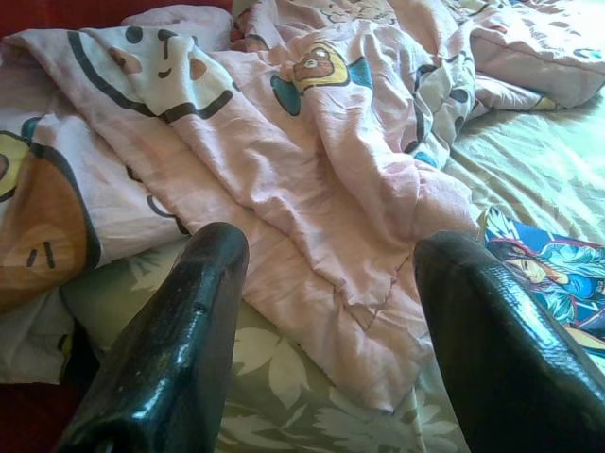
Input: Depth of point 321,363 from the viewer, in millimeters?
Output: ~271 mm
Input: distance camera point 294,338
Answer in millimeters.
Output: ~279 mm
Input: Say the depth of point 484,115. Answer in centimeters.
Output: ~52.5 cm
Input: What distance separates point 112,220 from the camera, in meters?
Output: ~0.280 m
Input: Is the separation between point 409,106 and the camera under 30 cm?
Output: no
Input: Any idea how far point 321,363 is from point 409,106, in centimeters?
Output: ~28.9 cm
